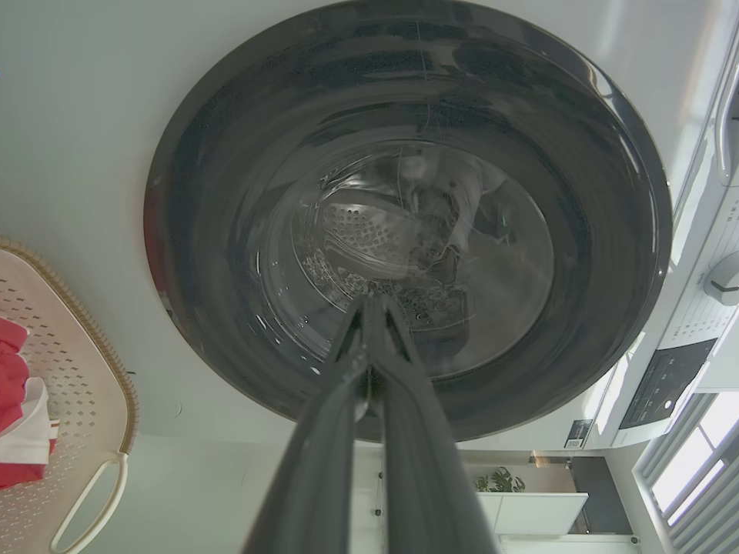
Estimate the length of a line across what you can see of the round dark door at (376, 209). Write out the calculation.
True size: about 43.8 cm
Edges: (148, 181), (669, 247)
Size in pixels = sqrt((669 - 148)^2 + (247 - 181)^2) = 525 px
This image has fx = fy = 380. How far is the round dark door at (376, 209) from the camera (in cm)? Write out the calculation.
Depth = focal length * true size / size in pixels = 380 * 43.8 / 525 = 31.7 cm
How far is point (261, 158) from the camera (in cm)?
30.9
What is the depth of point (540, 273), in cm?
35.3
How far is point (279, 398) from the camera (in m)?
0.476
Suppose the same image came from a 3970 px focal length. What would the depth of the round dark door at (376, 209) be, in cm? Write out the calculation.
Depth = focal length * true size / size in pixels = 3970 * 43.8 / 525 = 331.2 cm
